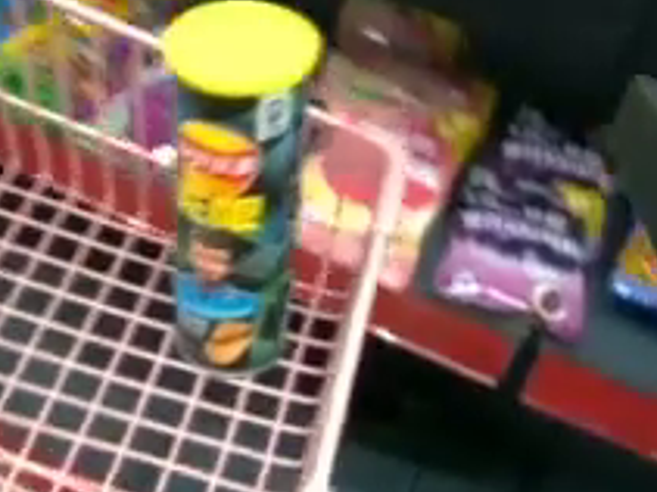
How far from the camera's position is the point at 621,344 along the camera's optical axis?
793 mm

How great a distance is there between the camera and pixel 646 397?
0.775 meters

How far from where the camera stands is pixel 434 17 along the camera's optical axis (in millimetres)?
957

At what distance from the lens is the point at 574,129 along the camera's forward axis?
3.076 feet

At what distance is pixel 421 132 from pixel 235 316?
0.352 meters

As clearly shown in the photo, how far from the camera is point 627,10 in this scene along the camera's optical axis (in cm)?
90.3

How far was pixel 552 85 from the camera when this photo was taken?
97.2 centimetres

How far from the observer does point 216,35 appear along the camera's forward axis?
1.504ft

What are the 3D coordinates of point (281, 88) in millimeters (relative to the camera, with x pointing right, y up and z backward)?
(-21, 69, -445)

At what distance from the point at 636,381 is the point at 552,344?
0.062 metres

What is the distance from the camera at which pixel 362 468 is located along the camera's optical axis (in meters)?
1.130

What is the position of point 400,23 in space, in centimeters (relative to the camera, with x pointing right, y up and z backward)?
(6.6, 20.9, -96.4)

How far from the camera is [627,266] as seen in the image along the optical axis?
2.669ft

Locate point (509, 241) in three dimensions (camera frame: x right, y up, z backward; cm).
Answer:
(13.6, 0.5, -82.1)
